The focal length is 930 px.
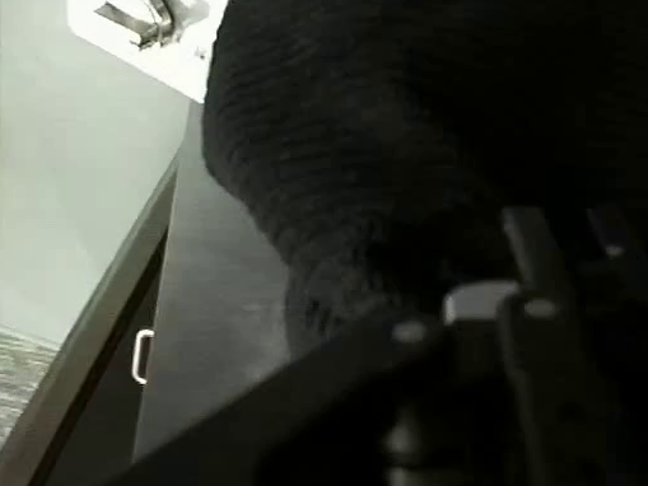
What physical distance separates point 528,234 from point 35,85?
76.86 inches

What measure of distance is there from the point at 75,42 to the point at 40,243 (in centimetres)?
59.1

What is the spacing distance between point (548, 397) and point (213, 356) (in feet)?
2.970

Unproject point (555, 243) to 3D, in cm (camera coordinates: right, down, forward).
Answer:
(3.7, 0.0, 14.8)

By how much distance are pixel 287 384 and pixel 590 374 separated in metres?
0.035

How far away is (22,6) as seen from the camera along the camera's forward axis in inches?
72.89

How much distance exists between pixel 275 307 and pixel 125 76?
1.107 metres

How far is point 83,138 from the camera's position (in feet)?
6.677

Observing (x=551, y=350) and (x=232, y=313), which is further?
(x=232, y=313)

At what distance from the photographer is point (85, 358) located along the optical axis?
1454 mm

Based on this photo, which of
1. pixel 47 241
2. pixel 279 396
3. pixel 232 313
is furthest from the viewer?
pixel 47 241

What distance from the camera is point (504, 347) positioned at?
0.117 m

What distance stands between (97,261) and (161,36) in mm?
1688

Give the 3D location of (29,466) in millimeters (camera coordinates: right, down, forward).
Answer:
(-391, 297, 1316)

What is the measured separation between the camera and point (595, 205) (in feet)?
0.598

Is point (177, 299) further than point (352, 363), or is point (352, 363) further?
point (177, 299)

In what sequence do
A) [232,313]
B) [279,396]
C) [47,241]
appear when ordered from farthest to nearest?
[47,241]
[232,313]
[279,396]

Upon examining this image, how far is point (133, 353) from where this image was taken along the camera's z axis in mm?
1482

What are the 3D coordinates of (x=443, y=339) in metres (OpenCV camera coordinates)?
(0.015, 0.012, 0.119)

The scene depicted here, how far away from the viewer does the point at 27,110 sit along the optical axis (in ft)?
6.616

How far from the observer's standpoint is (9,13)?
6.124ft

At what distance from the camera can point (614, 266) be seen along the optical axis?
143 mm
